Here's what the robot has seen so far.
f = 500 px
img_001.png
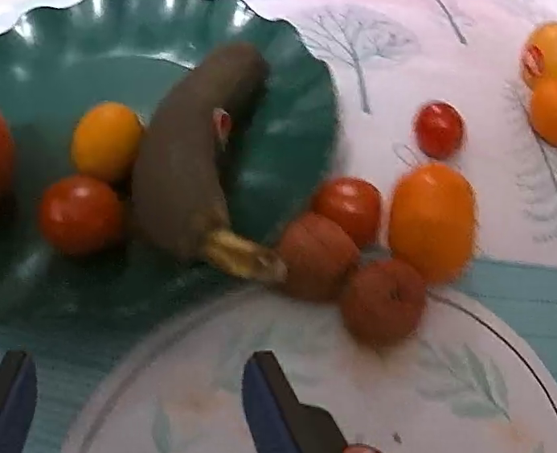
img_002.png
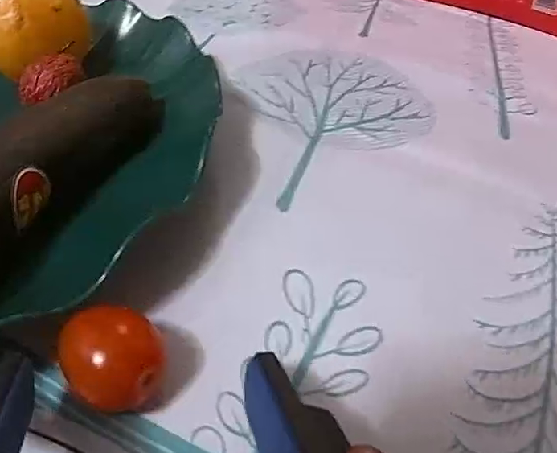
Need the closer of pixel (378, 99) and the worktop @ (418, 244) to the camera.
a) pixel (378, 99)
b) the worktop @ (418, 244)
b

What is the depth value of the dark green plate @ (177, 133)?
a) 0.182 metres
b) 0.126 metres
a

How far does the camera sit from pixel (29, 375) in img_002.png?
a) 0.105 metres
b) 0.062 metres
a

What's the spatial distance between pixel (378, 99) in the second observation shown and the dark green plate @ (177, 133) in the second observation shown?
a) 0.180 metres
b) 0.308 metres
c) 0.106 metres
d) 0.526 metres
c

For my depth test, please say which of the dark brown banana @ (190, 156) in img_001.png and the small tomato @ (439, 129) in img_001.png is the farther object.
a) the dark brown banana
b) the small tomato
b

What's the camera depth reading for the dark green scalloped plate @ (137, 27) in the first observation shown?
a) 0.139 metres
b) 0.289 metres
b

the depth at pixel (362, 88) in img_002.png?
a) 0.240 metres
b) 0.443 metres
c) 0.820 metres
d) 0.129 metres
a

